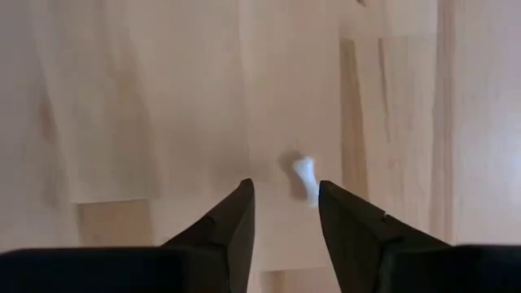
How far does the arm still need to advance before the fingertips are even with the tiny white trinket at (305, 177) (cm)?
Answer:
2.2 cm
